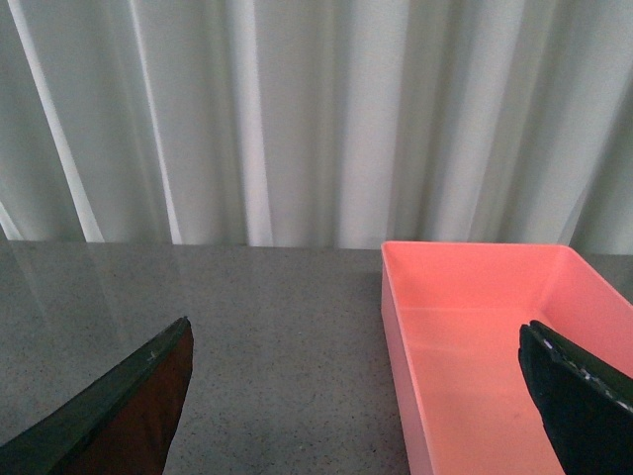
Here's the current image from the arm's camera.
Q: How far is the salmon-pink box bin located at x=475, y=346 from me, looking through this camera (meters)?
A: The salmon-pink box bin located at x=475, y=346 sits about 0.494 meters away.
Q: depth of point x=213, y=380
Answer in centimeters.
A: Its depth is about 45.0 centimeters.
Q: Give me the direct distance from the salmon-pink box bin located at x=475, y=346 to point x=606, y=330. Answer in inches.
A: ~5.6 inches
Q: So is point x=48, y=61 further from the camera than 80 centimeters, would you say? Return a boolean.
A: False
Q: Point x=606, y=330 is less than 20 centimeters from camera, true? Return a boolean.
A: False
